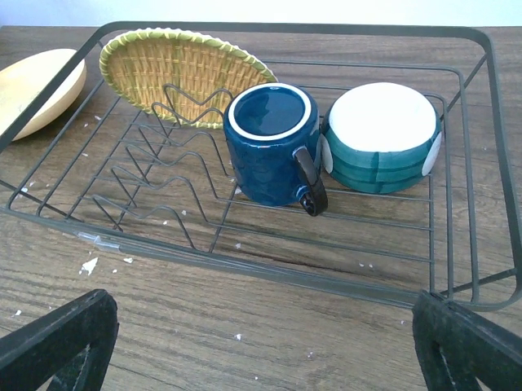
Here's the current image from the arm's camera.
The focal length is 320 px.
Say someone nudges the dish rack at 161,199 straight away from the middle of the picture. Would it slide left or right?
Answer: left
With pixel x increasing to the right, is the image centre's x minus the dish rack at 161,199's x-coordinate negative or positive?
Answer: positive
